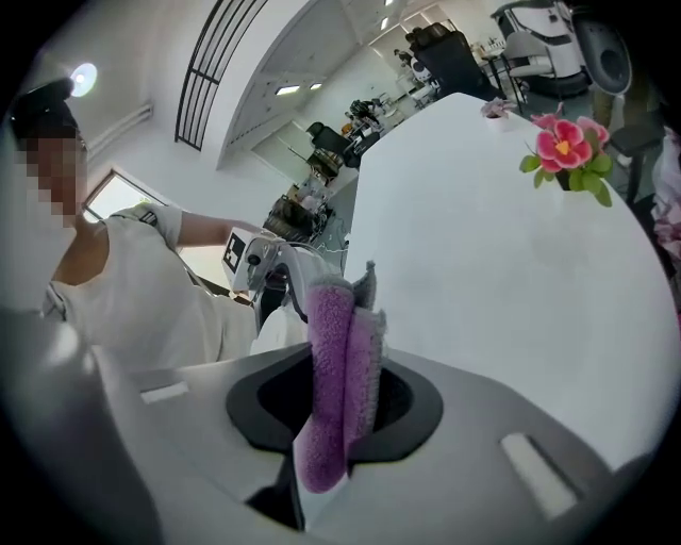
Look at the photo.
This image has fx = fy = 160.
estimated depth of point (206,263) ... 2.71 m
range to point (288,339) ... 0.12 m
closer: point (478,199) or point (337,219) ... Point (478,199)
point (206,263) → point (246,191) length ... 1.88 m
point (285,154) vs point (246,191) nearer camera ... Point (246,191)
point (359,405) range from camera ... 0.07 m
